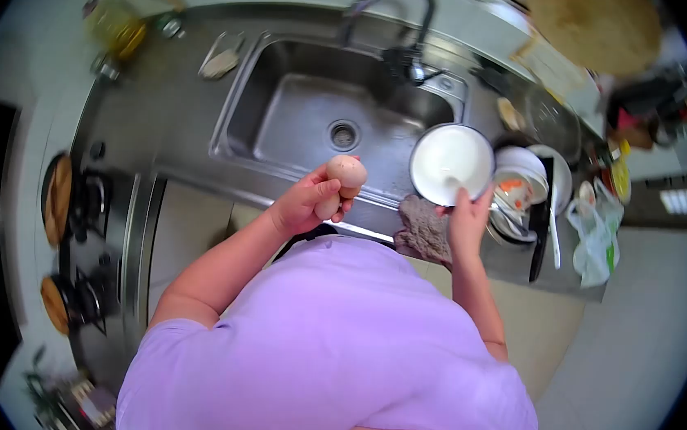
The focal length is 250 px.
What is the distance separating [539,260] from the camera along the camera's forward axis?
1.456 ft

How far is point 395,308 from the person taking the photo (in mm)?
203

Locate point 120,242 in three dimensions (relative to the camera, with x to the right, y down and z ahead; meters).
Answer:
(-0.713, 0.090, 0.569)

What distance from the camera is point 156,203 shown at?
61.4 centimetres

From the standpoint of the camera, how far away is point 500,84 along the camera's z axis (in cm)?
54.3

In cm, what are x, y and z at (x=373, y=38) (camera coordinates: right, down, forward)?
(8.3, -46.6, 54.6)

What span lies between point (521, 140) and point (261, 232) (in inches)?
23.42

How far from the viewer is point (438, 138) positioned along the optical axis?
1.198ft

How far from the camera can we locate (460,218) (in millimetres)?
341

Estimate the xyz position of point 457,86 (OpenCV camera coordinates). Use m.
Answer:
(0.317, -0.353, 0.581)

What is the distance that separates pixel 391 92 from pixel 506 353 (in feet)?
2.456

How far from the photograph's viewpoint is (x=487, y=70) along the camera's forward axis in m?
0.541

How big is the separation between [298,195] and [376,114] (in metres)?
0.567

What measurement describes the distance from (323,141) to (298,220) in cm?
52.0

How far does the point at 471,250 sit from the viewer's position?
1.099 feet

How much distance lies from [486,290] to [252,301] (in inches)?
13.40

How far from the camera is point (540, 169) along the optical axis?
0.408m
